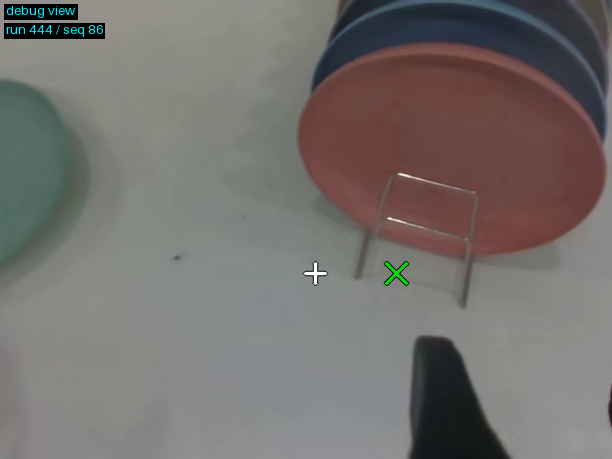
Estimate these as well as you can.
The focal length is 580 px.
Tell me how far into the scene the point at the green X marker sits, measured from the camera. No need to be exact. From the viewpoint of this photo, the point at the green X marker is 47 centimetres away.
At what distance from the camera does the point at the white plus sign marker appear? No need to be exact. The point at the white plus sign marker appears at a camera distance of 48 centimetres.
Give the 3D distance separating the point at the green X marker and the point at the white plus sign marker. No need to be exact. Straight-line distance, the point at the green X marker to the point at the white plus sign marker: 7 centimetres.
